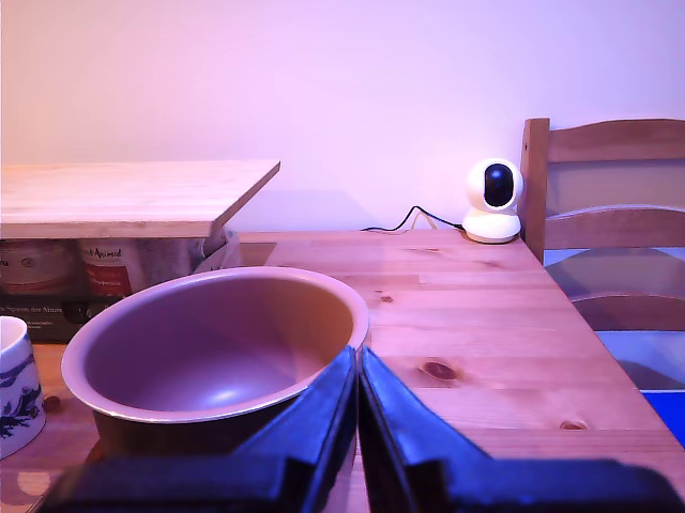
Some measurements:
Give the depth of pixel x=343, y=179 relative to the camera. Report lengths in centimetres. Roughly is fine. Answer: around 85 centimetres
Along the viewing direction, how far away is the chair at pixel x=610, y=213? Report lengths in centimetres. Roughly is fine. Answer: around 81 centimetres
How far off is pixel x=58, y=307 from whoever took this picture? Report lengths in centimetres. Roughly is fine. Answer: around 48 centimetres
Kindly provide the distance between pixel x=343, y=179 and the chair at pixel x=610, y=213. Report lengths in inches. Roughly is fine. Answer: around 18 inches
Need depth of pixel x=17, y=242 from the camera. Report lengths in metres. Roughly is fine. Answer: around 0.46 metres
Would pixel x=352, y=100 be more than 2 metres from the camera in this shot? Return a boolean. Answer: false
